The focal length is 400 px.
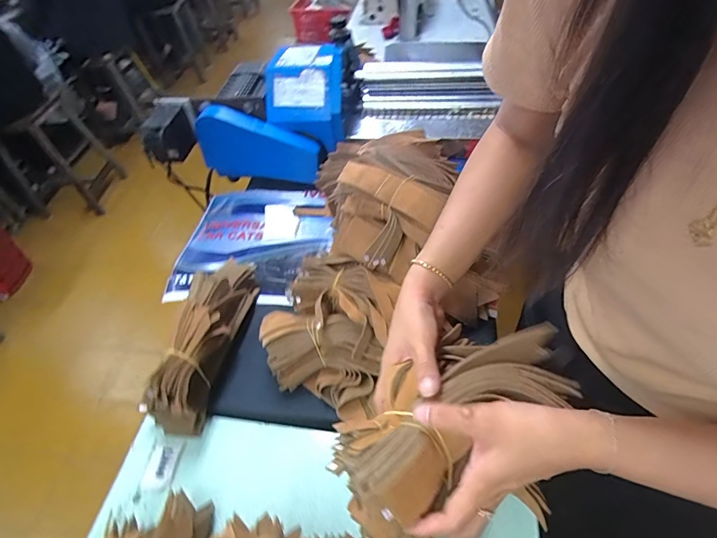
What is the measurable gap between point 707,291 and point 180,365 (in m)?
0.520

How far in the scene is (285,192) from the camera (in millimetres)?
853

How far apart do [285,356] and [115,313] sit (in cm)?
148.4

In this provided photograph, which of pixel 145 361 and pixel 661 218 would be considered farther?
pixel 145 361

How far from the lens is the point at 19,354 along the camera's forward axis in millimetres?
1521

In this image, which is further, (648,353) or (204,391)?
(204,391)

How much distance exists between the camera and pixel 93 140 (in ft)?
7.229

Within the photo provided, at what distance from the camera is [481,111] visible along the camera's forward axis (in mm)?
779

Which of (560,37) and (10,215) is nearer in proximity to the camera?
(560,37)

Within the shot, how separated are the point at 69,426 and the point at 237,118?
1.211 metres

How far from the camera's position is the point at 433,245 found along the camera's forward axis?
420mm

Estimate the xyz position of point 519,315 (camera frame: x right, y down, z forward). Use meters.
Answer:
(0.266, 0.077, 0.663)

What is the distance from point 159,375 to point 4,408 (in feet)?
4.333

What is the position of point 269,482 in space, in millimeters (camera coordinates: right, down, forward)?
(-115, 276, 515)

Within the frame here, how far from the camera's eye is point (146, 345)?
5.128 ft

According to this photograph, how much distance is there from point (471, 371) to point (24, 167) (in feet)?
8.418

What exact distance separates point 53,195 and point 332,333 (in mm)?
2179

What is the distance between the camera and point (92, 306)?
174.6 centimetres

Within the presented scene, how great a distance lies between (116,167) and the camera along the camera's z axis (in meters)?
2.171

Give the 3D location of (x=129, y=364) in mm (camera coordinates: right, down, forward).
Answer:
(-841, 350, 1475)

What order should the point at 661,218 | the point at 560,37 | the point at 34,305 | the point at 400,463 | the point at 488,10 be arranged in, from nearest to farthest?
the point at 661,218
the point at 560,37
the point at 400,463
the point at 488,10
the point at 34,305

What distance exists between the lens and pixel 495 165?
41.4cm

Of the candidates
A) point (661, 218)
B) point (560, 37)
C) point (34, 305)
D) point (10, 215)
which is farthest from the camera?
point (10, 215)
